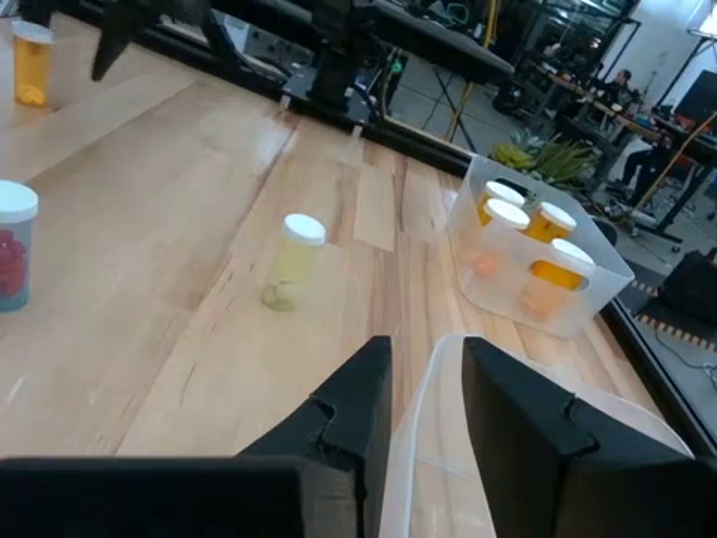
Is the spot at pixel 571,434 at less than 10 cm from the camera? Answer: Yes
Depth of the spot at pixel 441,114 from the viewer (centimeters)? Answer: Around 361.7 cm
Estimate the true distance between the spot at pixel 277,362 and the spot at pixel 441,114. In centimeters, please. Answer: Around 360.4 cm
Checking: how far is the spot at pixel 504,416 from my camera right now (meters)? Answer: Around 0.076 m
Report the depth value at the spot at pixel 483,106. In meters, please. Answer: Around 4.552 m
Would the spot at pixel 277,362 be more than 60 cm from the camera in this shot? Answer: No
